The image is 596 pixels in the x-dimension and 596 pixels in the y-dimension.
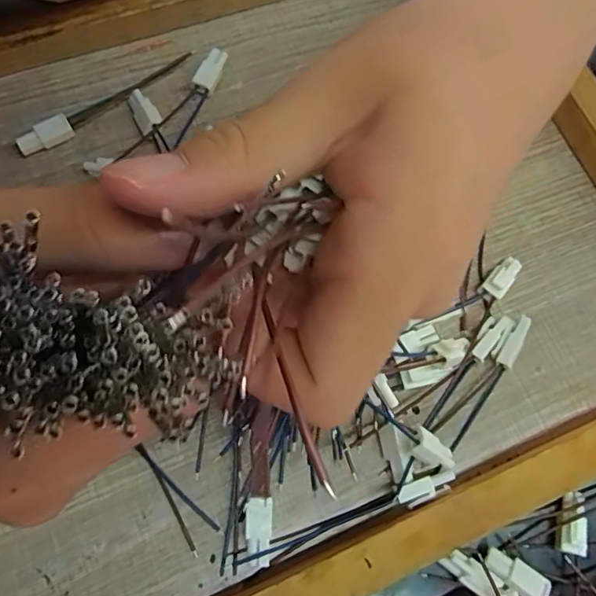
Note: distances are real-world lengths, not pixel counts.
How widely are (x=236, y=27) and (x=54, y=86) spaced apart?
0.330ft

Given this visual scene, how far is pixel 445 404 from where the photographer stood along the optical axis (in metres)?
0.240

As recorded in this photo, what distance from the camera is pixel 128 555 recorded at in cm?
21.2

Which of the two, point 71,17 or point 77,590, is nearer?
point 77,590

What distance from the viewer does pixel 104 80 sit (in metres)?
0.277

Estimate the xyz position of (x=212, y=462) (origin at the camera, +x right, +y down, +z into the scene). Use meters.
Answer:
(-0.036, 0.069, 0.224)

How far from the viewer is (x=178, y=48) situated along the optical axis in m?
0.288

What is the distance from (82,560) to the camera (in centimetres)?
21.1

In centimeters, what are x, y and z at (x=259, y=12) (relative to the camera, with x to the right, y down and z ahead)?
(-2.2, -15.8, 29.8)

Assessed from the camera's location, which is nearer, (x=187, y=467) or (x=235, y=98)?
(x=187, y=467)

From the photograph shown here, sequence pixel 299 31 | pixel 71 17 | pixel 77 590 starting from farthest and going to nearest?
pixel 299 31, pixel 71 17, pixel 77 590

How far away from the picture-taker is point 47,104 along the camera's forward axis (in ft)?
0.893

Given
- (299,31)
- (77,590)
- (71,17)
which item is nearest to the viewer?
(77,590)

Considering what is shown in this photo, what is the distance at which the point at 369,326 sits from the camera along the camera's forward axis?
0.377ft

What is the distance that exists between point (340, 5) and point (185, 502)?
10.84 inches

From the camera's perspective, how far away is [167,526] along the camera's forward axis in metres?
0.216

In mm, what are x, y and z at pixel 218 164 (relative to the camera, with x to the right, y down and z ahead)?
(-17, -29, 119)

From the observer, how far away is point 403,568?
0.659 ft

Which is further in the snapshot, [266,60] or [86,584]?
[266,60]

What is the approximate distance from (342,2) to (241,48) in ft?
0.224

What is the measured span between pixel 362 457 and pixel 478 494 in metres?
0.048

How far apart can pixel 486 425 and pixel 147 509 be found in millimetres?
149
